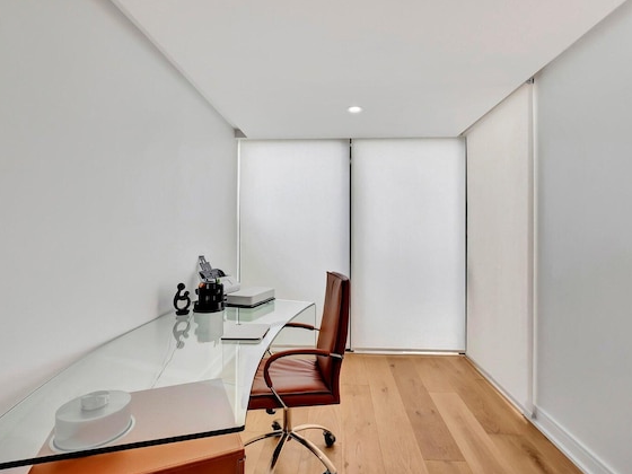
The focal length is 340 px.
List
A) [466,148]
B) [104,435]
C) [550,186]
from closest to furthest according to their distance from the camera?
1. [104,435]
2. [550,186]
3. [466,148]

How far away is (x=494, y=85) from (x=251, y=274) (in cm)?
295

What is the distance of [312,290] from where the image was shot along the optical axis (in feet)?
12.8

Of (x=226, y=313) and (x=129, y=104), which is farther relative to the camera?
(x=226, y=313)

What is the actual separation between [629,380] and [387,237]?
7.98ft

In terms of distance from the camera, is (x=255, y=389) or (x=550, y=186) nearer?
(x=255, y=389)

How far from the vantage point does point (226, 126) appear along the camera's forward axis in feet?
11.5

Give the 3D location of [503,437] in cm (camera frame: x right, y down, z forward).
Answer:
(127, 135, 228)

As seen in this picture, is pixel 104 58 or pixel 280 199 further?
pixel 280 199

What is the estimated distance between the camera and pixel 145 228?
201cm

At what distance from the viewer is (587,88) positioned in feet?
6.26

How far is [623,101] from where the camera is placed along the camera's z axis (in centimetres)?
167

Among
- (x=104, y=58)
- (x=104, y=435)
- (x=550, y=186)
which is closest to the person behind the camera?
(x=104, y=435)

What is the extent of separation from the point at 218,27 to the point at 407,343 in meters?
3.43

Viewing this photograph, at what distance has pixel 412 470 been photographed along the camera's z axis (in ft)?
6.48

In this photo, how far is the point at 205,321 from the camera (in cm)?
213

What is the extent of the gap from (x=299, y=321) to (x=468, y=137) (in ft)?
8.80

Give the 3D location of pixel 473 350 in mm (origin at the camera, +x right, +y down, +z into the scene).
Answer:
(1657, 1191, 3562)

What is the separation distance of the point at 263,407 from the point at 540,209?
7.23 feet

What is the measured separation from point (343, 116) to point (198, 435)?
277 centimetres

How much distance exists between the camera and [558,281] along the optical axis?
7.05ft

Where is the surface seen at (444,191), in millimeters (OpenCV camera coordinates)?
(1438, -513, 3804)

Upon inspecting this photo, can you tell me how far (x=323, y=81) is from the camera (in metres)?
2.37
